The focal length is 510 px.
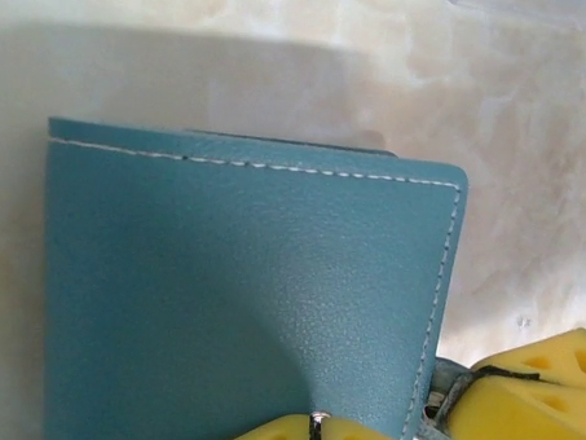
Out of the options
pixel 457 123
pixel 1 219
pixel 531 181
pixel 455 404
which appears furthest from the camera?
pixel 531 181

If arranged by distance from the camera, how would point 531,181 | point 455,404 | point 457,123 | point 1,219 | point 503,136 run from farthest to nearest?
1. point 531,181
2. point 503,136
3. point 457,123
4. point 455,404
5. point 1,219

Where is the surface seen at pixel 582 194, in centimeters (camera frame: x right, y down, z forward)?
(13.7, -1.2, 23.6)

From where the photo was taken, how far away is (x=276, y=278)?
3.28 inches

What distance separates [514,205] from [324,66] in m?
0.111

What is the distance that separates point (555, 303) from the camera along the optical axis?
9.50 inches

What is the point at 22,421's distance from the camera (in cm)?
8.3

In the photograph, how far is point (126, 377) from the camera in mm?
78

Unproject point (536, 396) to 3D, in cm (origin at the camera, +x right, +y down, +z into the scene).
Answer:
(4.7, 3.4, 9.3)

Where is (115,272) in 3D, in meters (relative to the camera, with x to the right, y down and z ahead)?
(-0.025, 0.008, 0.073)

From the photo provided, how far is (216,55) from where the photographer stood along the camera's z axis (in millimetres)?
96

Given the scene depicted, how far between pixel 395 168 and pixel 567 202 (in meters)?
0.174

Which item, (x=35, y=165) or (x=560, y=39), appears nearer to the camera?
(x=35, y=165)

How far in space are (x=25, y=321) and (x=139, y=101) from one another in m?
0.040

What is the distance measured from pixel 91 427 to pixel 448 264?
70 millimetres

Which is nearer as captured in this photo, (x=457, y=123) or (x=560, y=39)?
(x=457, y=123)

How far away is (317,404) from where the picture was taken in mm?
93

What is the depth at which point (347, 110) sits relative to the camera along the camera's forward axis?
0.395ft

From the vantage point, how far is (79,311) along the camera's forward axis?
0.074 meters

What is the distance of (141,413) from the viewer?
0.080 m

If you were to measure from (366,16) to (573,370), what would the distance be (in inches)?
3.54

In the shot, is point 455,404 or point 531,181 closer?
point 455,404

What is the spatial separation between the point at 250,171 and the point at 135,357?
34 mm
